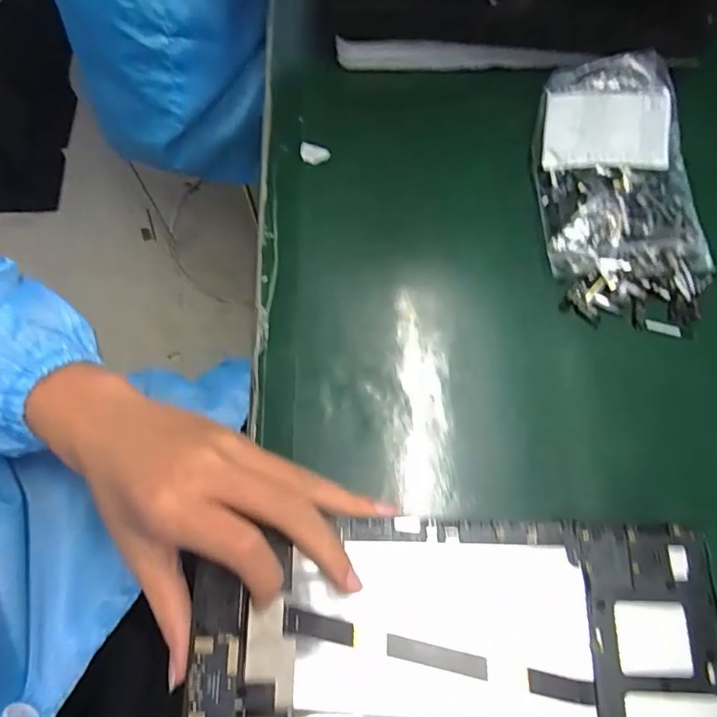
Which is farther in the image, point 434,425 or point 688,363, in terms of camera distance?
point 688,363

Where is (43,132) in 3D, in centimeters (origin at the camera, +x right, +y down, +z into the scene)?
(-75.2, -52.3, 126.6)

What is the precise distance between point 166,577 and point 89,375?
0.401 ft

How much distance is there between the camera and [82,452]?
0.805ft

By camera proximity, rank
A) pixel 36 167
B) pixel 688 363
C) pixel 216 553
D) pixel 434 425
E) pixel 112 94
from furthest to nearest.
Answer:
pixel 36 167 → pixel 112 94 → pixel 688 363 → pixel 434 425 → pixel 216 553

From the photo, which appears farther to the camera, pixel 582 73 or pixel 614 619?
pixel 582 73

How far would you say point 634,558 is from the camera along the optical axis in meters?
0.24

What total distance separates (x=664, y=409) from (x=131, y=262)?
3.644 feet

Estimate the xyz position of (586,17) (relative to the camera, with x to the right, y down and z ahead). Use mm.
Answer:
(136, -201, 351)

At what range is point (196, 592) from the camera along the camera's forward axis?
0.23 meters

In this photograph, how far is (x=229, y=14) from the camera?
601mm

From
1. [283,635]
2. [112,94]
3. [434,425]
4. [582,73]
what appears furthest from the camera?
[112,94]

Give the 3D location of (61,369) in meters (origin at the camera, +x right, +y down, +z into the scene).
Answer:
(-0.166, 0.008, 0.279)

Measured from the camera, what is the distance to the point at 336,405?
0.30 m

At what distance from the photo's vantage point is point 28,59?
47.48 inches

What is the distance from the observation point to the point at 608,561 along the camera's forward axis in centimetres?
24.0

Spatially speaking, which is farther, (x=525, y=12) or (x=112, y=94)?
(x=112, y=94)

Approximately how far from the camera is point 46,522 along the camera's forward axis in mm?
331

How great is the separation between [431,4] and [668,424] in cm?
38.8

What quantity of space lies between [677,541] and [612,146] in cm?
23.1

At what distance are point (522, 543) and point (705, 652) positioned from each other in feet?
0.30

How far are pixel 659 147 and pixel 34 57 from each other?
136.2 cm

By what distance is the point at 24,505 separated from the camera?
1.088 feet
